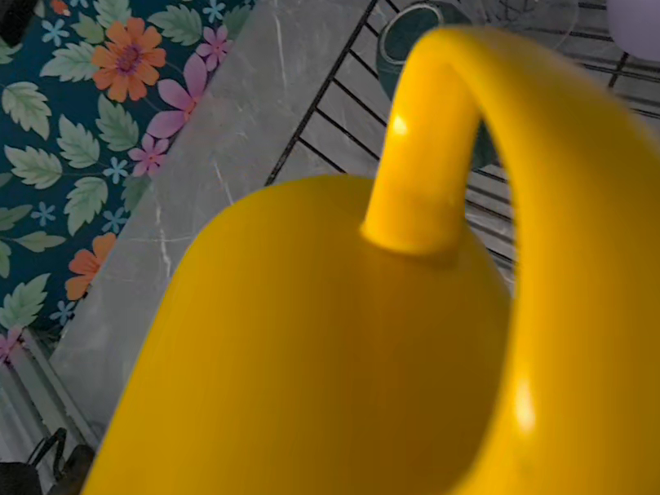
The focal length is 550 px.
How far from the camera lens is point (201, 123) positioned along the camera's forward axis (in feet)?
2.261

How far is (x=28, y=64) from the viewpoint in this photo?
0.617 metres

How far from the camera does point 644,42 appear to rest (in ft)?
1.179

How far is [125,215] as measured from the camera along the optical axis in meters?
0.772

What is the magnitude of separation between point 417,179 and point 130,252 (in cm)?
65.5

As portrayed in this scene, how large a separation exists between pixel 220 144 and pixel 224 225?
1.915 feet

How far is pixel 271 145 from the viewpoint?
60.3cm

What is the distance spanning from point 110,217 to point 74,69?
19.6 cm

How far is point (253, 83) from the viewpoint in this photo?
2.163 ft

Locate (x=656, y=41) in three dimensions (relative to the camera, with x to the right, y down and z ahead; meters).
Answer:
(0.215, -0.128, 0.353)

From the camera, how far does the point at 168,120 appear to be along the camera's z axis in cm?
75.7

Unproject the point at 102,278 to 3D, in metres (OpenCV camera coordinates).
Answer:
(-0.286, 0.033, 0.692)

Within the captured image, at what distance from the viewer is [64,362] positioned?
67.9 cm

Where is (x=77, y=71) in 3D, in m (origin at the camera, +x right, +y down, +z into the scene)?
(-0.312, -0.205, 0.655)

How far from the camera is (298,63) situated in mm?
626
